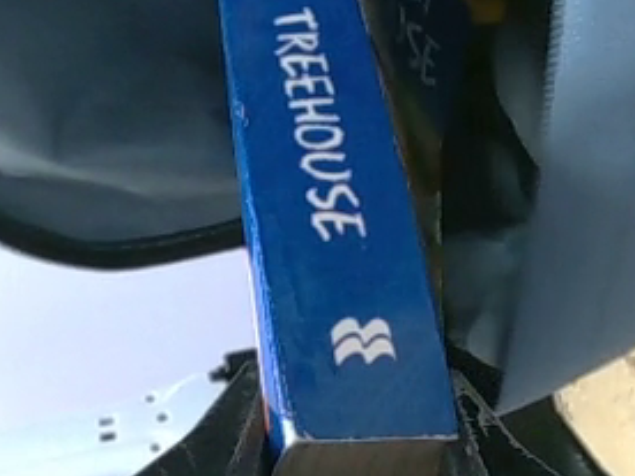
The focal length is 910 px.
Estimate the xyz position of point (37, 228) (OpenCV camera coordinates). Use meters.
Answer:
(-0.082, -0.003, 0.272)

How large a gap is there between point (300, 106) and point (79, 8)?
118 mm

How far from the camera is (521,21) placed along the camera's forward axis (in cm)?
35.1

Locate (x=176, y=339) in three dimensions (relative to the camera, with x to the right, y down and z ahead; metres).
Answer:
(-0.124, 0.090, 0.806)

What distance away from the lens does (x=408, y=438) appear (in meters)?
0.107

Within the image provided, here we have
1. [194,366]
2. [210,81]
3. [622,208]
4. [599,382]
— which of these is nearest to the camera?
[622,208]

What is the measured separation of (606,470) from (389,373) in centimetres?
31.9

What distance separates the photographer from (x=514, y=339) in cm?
19.0

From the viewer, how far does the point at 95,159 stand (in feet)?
0.835

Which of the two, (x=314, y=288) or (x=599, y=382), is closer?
(x=314, y=288)

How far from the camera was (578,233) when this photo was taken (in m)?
0.158

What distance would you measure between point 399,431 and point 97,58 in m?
0.168

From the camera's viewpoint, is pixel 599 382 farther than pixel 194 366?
No

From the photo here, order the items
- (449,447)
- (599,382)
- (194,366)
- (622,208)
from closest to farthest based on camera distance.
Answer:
1. (449,447)
2. (622,208)
3. (599,382)
4. (194,366)

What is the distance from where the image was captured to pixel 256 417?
4.60 inches

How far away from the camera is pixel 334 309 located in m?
0.117

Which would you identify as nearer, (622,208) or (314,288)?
(314,288)

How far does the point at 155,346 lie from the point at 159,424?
0.331 m

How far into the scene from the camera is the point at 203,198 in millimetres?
286

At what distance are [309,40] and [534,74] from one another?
8.44 inches

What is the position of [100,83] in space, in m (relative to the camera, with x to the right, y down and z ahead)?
(-0.058, -0.041, 0.247)

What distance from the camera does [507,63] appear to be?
36.3 centimetres
